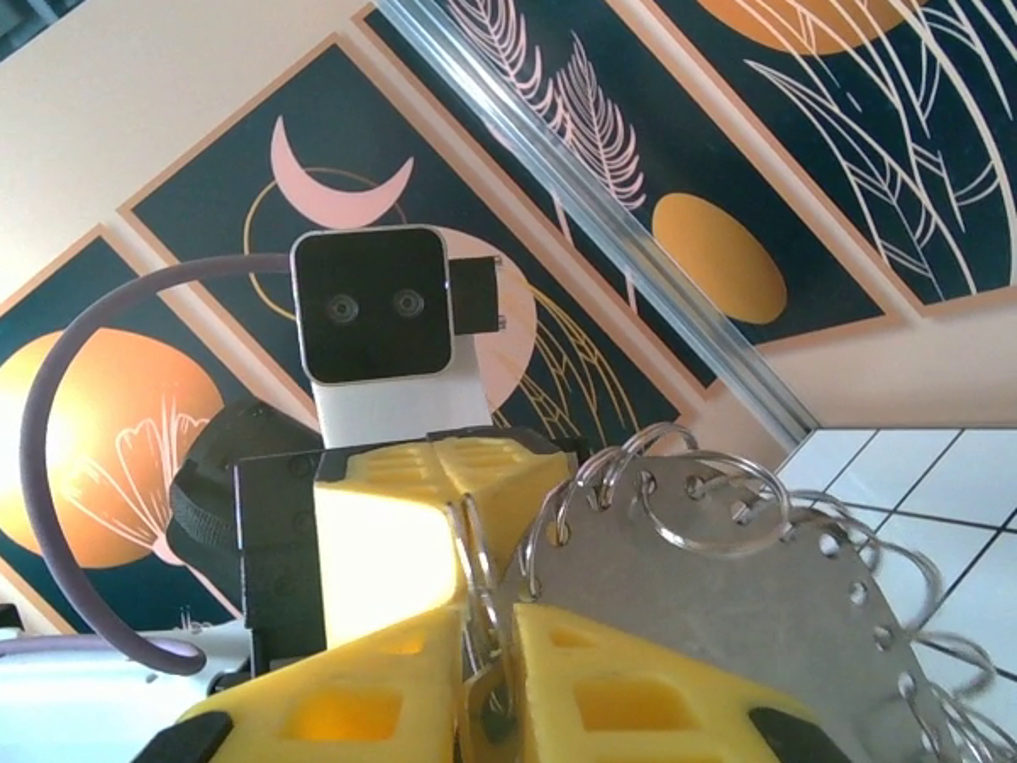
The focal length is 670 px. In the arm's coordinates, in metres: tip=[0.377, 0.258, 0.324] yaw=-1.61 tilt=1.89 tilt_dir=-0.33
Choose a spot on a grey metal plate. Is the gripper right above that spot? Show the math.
Grey metal plate: at (729, 573)
Where the gripper would land: (488, 640)
Offset right in the image ≈ 0.032 m
Offset up in the image ≈ 0.018 m
Image right, in the arm's axes = (cos(yaw), sin(yaw)) = (cos(-1.61), sin(-1.61)) = (-0.039, -0.999)
Image up, in the arm's axes = (-sin(yaw), cos(yaw)) = (0.999, -0.039)
Move = offset right * image right + offset up * image up = 0.032 * (-0.039, -0.999) + 0.018 * (0.999, -0.039) = (0.017, -0.033) m
Goal = tip + move = (0.377, 0.258) + (0.017, -0.033) = (0.394, 0.225) m
Length of the move = sqrt(0.017^2 + (-0.033)^2) = 0.037 m
Lined up (within 0.02 m)? 0.037 >= 0.02, so no
